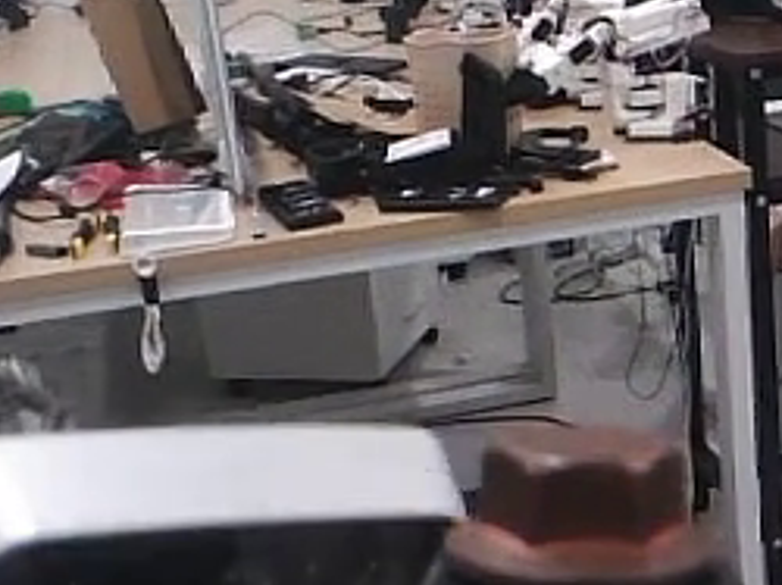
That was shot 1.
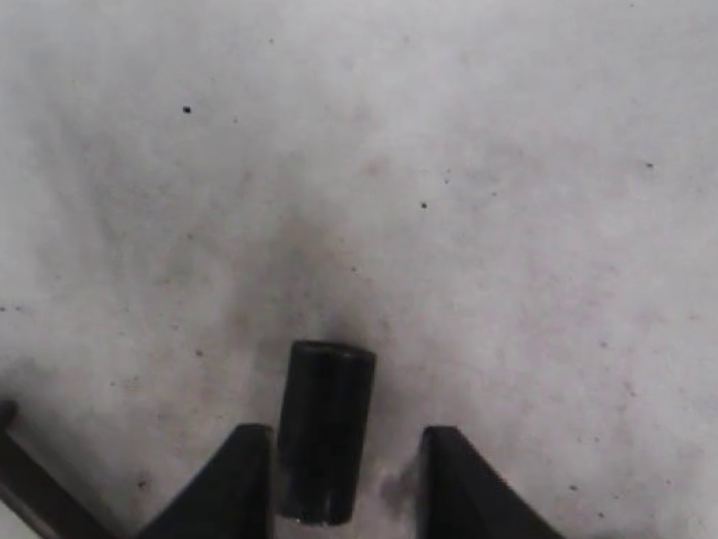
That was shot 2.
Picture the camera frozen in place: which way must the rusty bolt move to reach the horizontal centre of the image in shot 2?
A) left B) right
B

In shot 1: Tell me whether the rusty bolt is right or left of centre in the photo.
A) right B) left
A

